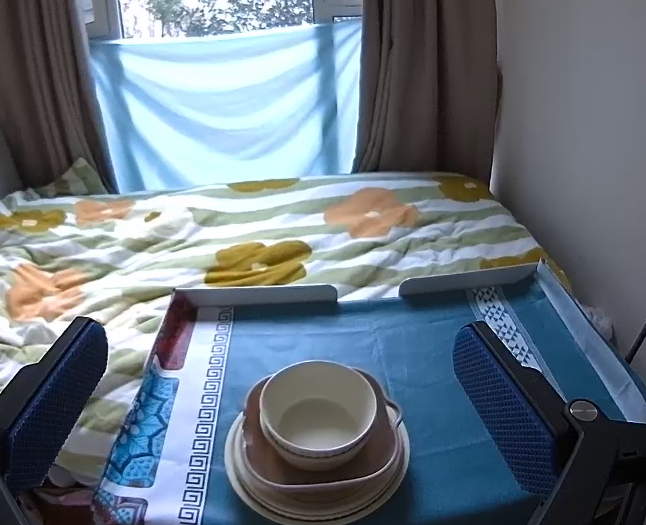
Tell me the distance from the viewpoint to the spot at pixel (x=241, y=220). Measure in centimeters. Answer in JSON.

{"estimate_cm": 126.0}

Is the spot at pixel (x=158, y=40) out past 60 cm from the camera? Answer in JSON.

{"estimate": true}

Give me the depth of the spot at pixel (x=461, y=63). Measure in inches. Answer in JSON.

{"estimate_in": 53.8}

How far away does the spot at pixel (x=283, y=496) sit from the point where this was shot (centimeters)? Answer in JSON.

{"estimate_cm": 33.5}

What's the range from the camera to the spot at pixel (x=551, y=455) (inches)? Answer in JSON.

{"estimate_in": 2.9}

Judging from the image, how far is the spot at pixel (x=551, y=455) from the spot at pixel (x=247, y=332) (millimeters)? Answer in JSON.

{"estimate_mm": 567}

